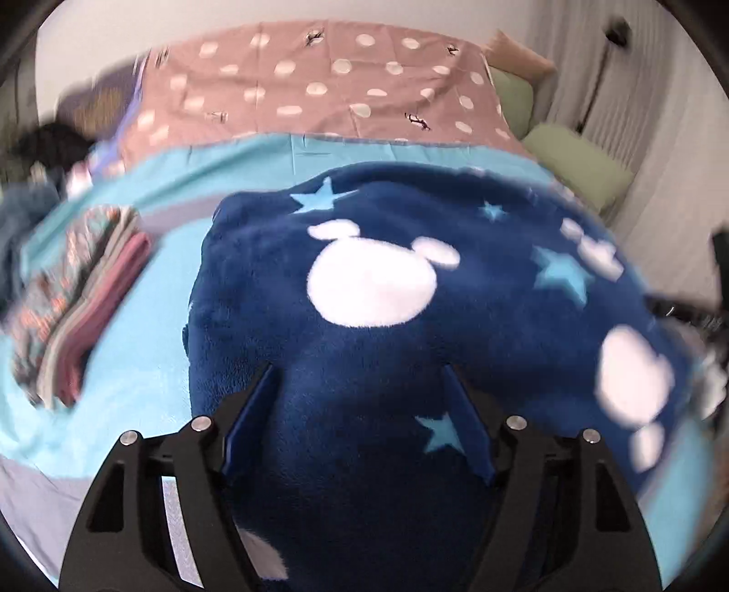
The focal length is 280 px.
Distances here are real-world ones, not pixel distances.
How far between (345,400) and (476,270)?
10.7cm

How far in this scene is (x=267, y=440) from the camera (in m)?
0.09

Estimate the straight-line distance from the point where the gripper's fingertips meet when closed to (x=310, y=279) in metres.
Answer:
0.05

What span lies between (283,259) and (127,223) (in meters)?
0.20

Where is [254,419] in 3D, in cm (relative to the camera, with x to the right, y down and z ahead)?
(-3.5, 4.1, 8.2)

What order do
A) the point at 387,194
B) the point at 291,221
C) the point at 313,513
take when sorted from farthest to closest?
the point at 387,194 → the point at 291,221 → the point at 313,513

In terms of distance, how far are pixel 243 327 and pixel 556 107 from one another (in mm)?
1723

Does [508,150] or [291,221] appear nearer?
[291,221]

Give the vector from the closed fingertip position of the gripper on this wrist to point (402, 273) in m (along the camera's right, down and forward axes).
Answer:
(0.021, -0.046, 0.014)

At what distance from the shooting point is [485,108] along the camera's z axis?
2.962ft

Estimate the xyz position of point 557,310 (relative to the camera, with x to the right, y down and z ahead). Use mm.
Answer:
(112, 8, 134)

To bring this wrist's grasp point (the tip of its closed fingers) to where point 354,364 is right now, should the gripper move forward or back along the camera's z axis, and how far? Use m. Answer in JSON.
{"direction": "back", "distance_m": 0.024}

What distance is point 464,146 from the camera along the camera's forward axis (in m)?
0.72

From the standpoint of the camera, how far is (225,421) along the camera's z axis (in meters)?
0.07

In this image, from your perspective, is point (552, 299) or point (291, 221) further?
point (291, 221)

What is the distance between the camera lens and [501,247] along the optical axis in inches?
6.85

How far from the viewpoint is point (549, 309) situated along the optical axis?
0.443 ft

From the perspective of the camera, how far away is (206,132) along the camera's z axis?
526 millimetres

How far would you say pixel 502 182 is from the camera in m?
0.24

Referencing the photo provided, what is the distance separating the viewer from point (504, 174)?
1.994 feet

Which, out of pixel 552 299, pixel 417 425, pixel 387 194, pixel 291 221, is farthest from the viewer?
pixel 387 194

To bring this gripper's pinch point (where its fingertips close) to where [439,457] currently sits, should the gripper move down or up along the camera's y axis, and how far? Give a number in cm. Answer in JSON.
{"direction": "down", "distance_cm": 2.2}

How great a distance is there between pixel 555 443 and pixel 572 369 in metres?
0.07

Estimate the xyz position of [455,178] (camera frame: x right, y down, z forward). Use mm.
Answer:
(84, -106, 227)

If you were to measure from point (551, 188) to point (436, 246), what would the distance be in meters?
0.66

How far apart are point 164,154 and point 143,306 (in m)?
0.49

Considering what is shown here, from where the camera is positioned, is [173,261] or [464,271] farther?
[173,261]
